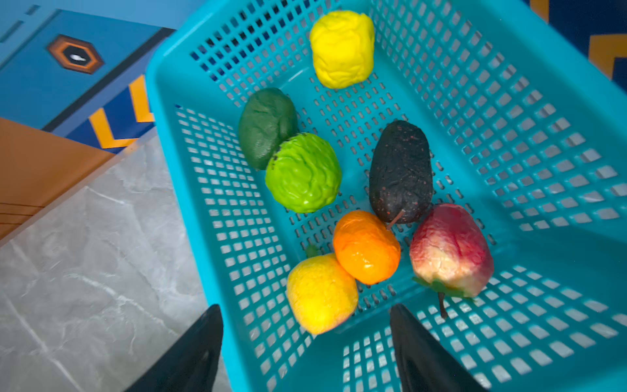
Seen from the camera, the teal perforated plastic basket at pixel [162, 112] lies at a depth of 0.205 metres.
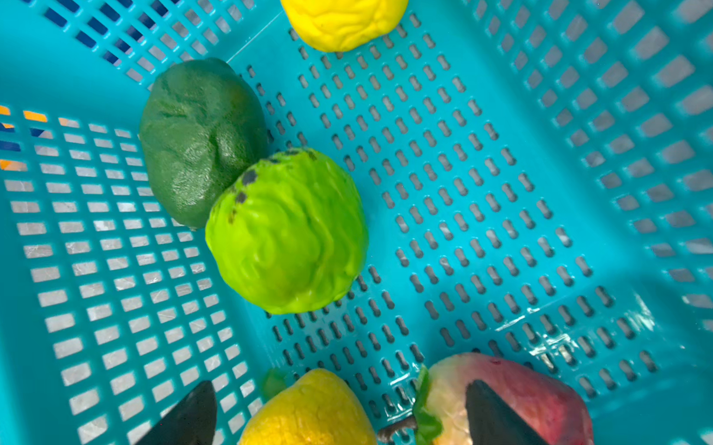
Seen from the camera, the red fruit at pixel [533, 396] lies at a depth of 0.112 metres.
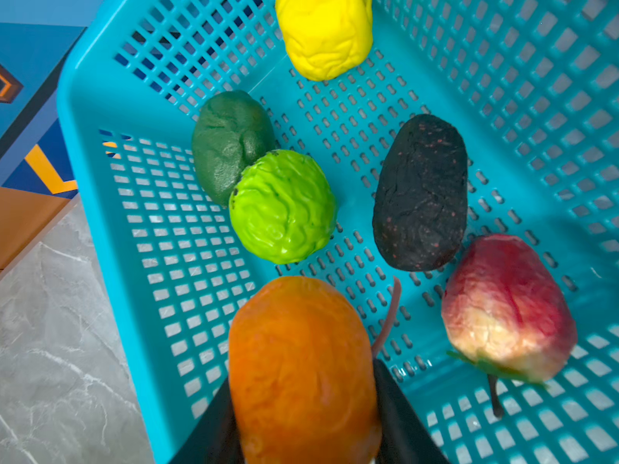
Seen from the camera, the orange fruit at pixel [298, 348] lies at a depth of 0.070 metres.
